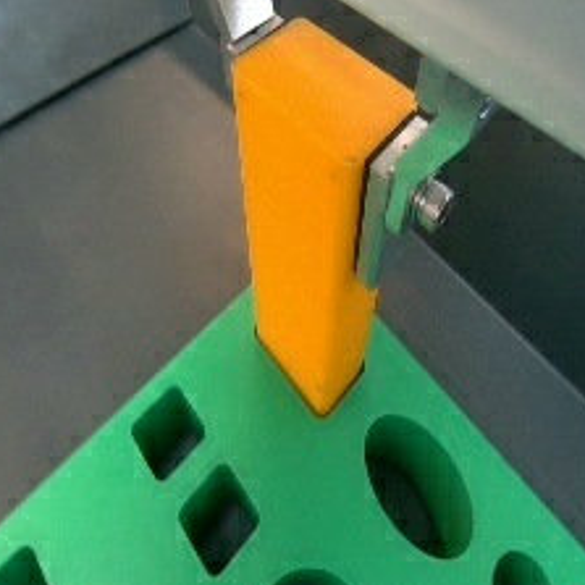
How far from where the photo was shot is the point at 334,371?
0.175 m

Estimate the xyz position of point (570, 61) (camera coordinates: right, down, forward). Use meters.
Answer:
(0.042, -0.026, 0.061)

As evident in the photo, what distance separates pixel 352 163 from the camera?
105 millimetres

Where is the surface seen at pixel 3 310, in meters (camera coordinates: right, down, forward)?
(-0.188, 0.009, 0.265)

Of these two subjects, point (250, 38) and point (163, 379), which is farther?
point (163, 379)

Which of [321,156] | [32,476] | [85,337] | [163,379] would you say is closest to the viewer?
[321,156]

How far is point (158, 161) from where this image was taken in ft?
1.079

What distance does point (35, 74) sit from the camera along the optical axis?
0.345 m

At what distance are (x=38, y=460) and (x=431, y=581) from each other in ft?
0.685

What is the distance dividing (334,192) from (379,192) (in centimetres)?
1.2

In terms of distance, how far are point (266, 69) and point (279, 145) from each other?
17 millimetres

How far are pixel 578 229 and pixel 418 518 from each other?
6.08 inches

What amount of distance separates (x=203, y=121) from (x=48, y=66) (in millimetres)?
138

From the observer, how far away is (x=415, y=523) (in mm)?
222

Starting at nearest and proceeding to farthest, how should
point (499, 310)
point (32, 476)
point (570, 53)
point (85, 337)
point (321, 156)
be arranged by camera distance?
1. point (570, 53)
2. point (321, 156)
3. point (32, 476)
4. point (85, 337)
5. point (499, 310)

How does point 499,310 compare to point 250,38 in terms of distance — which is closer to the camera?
point 250,38

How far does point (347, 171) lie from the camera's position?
10.6cm

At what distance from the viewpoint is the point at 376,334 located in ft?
0.709

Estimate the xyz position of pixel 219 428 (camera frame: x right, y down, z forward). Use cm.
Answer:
(-3.4, 4.8, 19.1)

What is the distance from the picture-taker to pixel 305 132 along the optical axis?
0.361 ft

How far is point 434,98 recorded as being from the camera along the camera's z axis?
0.306 feet

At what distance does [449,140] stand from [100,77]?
14.45 inches

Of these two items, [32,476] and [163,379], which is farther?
[32,476]
